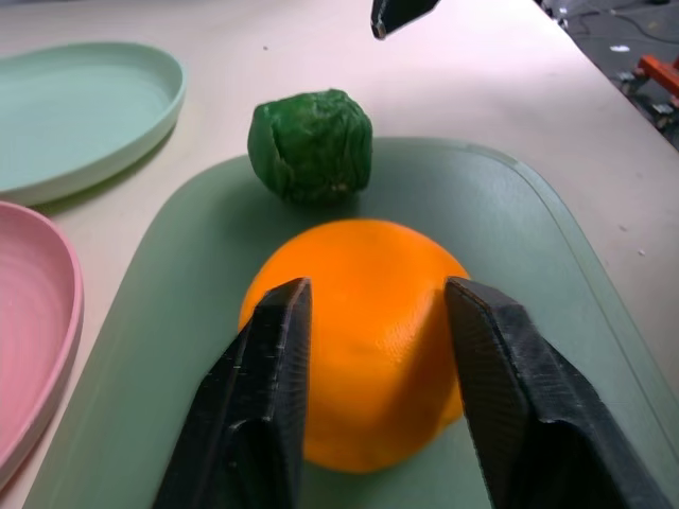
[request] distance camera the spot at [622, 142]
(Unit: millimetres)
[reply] About 240 mm
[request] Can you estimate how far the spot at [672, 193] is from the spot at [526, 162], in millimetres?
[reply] About 71 mm
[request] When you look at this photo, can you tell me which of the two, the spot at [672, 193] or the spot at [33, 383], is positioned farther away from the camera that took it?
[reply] The spot at [672, 193]
